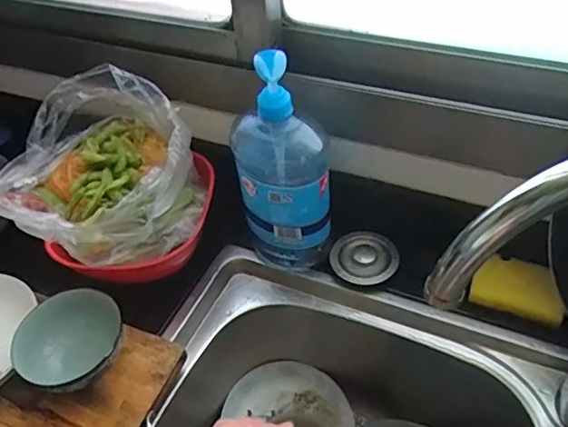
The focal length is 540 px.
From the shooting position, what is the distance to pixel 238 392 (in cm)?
75.4

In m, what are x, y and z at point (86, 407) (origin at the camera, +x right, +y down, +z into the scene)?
(-0.205, 0.202, 0.562)

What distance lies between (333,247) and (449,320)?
165 mm

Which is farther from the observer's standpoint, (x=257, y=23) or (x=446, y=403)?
(x=446, y=403)

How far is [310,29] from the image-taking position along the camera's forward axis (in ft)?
2.057

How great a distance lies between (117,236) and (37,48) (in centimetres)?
41.1

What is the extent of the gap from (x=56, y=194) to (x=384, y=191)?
41.6cm

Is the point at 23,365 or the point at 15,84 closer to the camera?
the point at 23,365

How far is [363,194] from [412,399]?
0.979 feet

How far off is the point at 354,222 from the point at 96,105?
0.359 m

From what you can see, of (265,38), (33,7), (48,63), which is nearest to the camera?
(265,38)

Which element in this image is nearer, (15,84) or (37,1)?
(37,1)

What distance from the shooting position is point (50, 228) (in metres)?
0.579

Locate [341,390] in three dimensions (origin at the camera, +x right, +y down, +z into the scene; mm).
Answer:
(81, 247, 757)

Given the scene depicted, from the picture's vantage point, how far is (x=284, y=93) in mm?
558

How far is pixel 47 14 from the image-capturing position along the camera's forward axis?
751 mm

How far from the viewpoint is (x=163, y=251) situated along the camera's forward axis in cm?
61.8

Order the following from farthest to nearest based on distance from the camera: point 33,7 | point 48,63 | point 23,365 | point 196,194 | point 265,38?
point 48,63, point 33,7, point 196,194, point 265,38, point 23,365

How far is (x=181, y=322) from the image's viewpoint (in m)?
0.654

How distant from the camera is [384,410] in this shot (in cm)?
76.1

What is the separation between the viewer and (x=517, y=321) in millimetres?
604

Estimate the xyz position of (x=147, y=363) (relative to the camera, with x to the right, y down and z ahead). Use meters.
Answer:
(-0.150, 0.165, 0.592)

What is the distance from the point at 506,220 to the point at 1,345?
1.791ft
